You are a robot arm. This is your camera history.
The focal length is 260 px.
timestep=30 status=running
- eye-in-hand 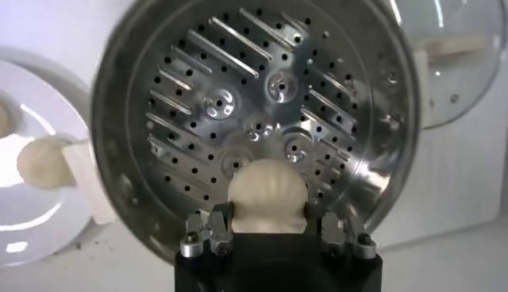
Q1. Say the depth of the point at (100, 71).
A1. Approximately 20.3cm

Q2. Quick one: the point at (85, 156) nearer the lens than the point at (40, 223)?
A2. Yes

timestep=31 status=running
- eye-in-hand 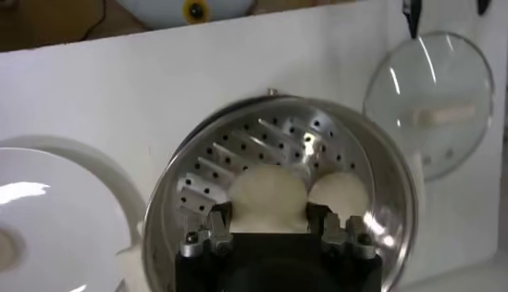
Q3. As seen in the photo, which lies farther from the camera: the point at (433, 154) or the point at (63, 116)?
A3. The point at (433, 154)

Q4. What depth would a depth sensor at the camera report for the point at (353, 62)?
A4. Approximately 46.7cm

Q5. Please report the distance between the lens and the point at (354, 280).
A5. Approximately 13.2cm

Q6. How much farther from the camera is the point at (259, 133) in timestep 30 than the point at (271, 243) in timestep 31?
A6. 13.9cm

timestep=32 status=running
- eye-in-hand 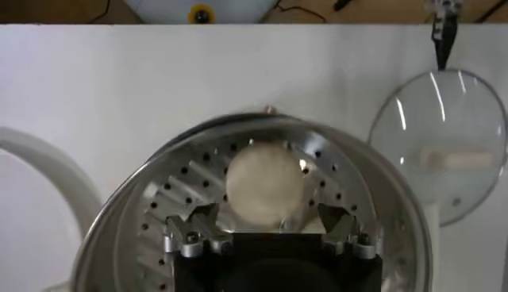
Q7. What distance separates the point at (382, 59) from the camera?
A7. Approximately 42.9cm

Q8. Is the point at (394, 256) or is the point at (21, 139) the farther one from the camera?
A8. The point at (21, 139)

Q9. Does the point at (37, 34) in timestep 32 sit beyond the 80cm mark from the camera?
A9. No

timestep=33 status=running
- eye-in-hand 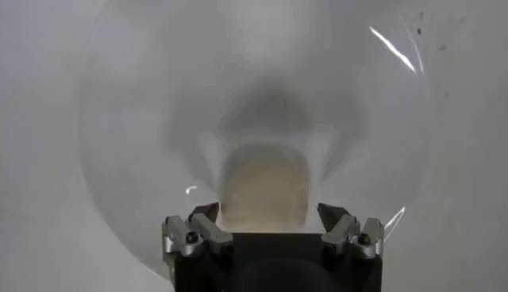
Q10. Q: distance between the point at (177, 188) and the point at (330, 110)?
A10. Approximately 16.6cm

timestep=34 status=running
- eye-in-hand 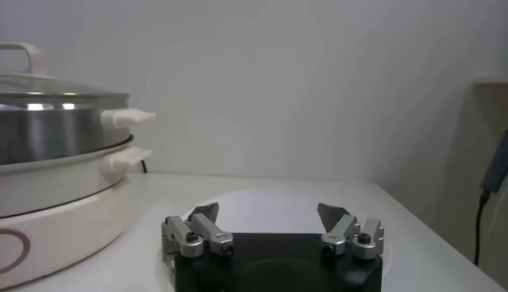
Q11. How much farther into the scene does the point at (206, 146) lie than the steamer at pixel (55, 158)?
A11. Approximately 41.9cm

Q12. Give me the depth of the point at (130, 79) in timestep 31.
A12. Approximately 41.2cm

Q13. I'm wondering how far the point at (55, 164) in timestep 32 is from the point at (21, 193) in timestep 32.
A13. Approximately 5.9cm

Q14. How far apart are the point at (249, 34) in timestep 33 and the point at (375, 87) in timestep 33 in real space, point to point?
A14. Approximately 13.4cm

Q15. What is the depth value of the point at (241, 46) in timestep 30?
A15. Approximately 27.2cm

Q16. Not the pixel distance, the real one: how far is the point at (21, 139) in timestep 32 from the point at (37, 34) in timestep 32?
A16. Approximately 14.4cm

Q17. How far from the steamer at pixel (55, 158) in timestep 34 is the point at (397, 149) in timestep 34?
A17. Approximately 73.0cm

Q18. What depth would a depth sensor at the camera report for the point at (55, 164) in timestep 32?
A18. Approximately 36.7cm

